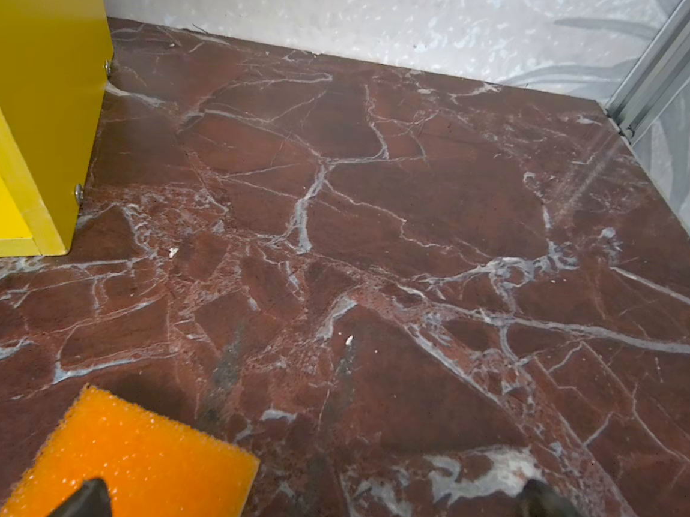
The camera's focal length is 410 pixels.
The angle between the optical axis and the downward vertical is 42°.
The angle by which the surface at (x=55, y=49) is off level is 89°.
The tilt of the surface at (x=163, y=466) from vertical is 87°.
